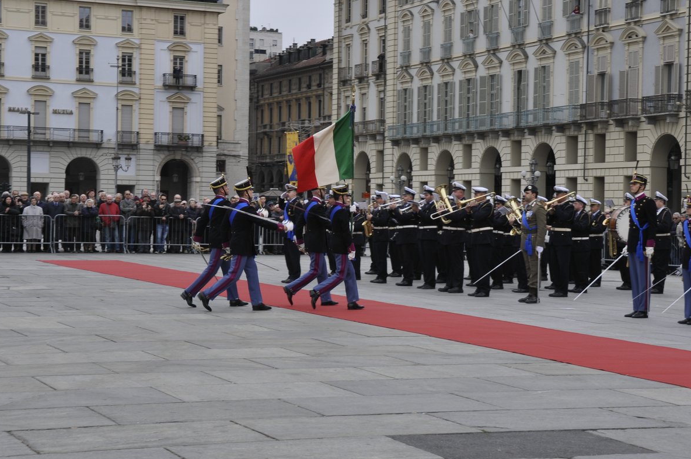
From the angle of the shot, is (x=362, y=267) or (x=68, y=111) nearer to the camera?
(x=362, y=267)

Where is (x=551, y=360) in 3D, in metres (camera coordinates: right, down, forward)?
(2.08, 1.32, 12.03)

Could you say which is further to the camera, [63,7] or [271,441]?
[63,7]

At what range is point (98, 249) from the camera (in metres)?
35.5

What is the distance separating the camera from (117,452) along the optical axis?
23.4ft

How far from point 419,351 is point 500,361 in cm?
106

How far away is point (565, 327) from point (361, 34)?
62364mm

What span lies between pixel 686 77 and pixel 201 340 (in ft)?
131

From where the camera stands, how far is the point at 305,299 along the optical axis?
1943 cm

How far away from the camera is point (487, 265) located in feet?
68.7

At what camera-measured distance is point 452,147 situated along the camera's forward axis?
67.2 meters

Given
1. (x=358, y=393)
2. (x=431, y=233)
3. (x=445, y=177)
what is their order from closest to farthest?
(x=358, y=393)
(x=431, y=233)
(x=445, y=177)

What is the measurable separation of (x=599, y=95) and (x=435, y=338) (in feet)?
141

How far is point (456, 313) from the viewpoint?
56.5ft

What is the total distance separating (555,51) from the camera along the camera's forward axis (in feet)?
191

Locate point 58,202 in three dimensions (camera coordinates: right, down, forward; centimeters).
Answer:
(-806, -76, 3381)

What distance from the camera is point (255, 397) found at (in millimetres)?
9281

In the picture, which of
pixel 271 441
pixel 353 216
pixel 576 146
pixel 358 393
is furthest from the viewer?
pixel 576 146

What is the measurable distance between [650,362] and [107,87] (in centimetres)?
7092

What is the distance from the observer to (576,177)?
56660mm

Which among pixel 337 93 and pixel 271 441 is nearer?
pixel 271 441

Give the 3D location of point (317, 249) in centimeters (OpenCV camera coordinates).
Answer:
(-40, 29, 1750)

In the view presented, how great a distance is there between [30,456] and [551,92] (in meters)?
53.6
